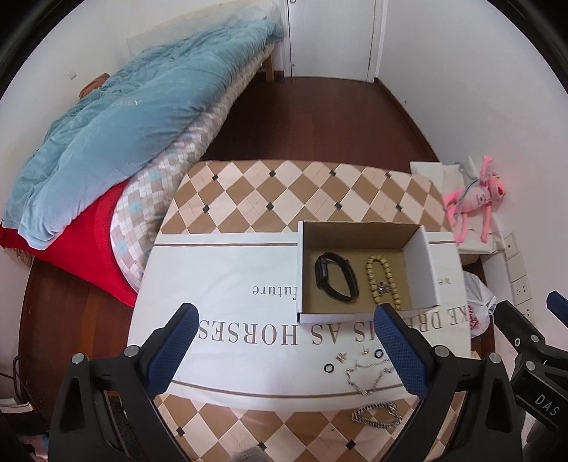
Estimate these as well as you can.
Query: What distance is the spot at (163, 412) from the camera at?
Result: Estimated at 20.2 cm.
Query: What depth would a depth sensor at the camera report for the spot at (147, 115)?
Result: Approximately 38.4 cm.
Query: Q: distance between the spot at (164, 294) and the spot at (163, 412)?
Result: Roughly 19.5 cm.
Query: what is distance of the spot at (111, 182) to the camera
Result: The camera is 35.7 cm from the spot at (111, 182).
Query: What's the 3D distance the spot at (116, 223) to the spot at (147, 115)?
Result: That's roughly 25.6 cm.
